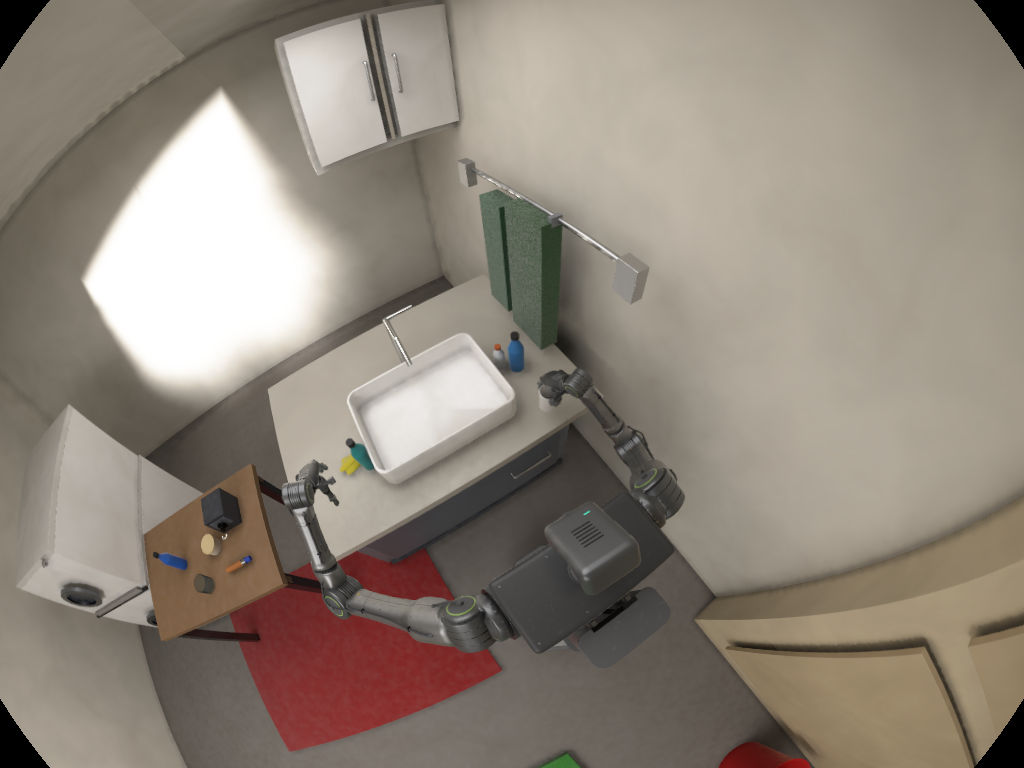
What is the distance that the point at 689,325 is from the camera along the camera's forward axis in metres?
1.08

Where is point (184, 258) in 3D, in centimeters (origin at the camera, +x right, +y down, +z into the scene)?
(-238.2, -91.3, 175.5)

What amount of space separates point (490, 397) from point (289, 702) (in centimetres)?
238.2

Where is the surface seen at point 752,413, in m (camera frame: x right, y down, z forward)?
(0.777, 0.095, 0.991)

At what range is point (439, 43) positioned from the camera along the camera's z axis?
1.17 meters

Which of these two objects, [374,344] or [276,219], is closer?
[374,344]

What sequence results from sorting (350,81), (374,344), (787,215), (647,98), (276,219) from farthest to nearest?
1. (276,219)
2. (374,344)
3. (350,81)
4. (647,98)
5. (787,215)

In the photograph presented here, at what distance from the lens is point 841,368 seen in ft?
2.08

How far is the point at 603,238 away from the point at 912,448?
1208mm

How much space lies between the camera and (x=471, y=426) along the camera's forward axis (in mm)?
1356

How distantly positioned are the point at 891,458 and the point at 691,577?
1.58 meters

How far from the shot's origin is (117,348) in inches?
65.93

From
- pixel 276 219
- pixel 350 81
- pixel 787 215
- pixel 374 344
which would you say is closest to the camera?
pixel 787 215

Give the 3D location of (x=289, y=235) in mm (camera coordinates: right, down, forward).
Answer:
(-1688, -1126, 2229)

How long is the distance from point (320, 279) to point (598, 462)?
260.1 cm

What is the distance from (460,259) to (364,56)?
1776 mm

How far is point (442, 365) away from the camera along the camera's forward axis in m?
1.66

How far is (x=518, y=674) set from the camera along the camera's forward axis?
5.102 ft

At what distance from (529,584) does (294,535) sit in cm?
218.3

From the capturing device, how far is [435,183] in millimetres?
2355

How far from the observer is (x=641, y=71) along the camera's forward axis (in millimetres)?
670

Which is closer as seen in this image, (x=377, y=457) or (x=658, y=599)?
(x=658, y=599)

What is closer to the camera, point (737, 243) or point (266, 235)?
point (737, 243)
